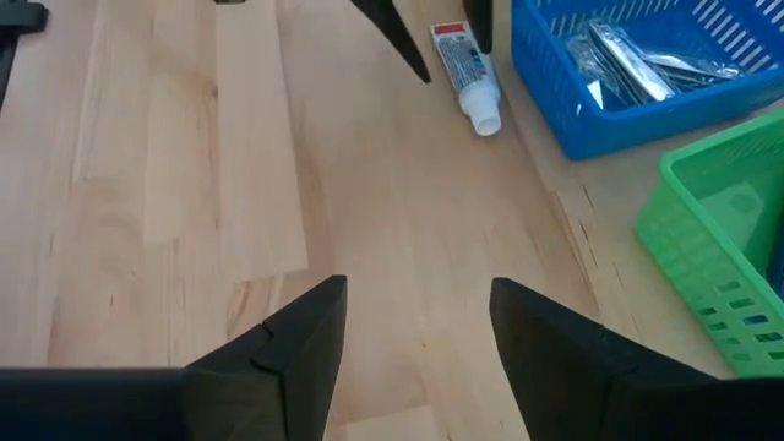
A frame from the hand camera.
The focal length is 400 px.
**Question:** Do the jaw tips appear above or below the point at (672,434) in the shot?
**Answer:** above

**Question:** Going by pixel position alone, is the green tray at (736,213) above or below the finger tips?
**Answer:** above

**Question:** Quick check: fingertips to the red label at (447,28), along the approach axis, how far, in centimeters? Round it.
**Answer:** about 21 cm

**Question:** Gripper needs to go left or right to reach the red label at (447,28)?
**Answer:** right

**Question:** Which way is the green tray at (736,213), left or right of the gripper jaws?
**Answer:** right

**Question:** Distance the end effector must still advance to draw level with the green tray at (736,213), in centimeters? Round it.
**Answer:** about 10 cm

